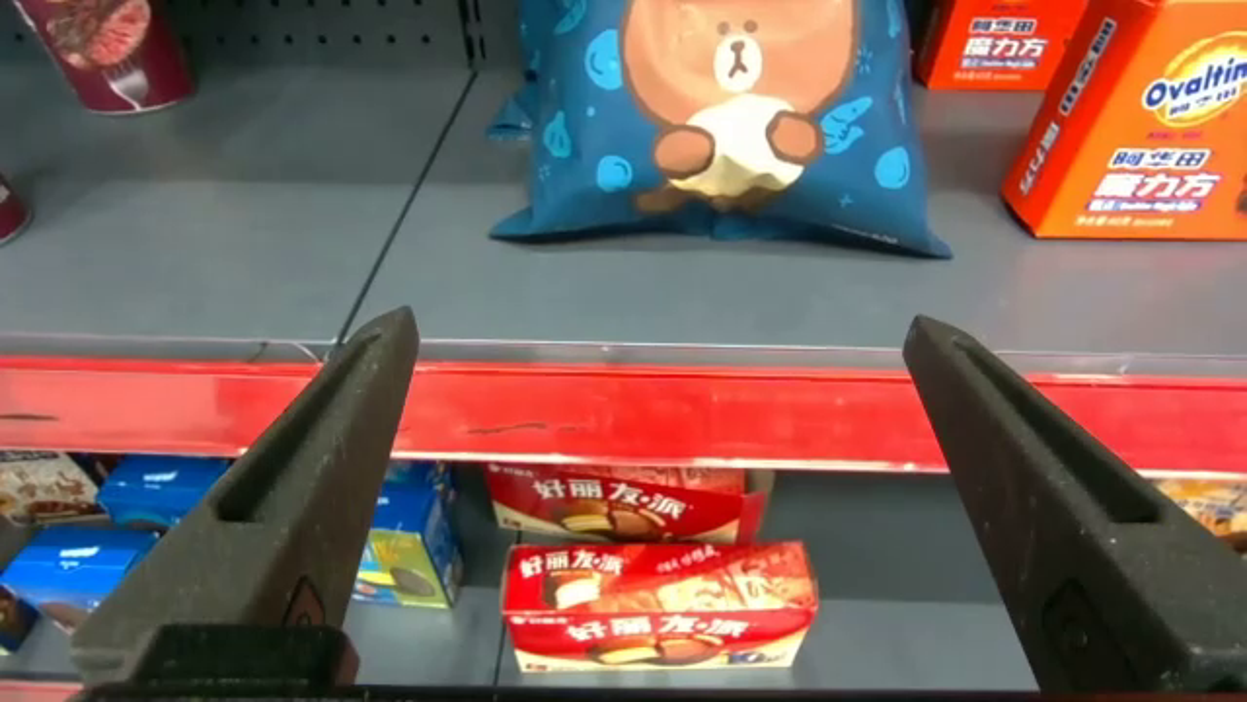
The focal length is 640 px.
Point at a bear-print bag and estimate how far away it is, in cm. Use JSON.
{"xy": [725, 127], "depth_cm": 23.7}
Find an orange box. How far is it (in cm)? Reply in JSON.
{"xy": [1127, 172], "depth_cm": 25.3}
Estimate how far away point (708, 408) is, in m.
0.23
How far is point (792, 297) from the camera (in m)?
0.25
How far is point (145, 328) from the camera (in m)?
0.26
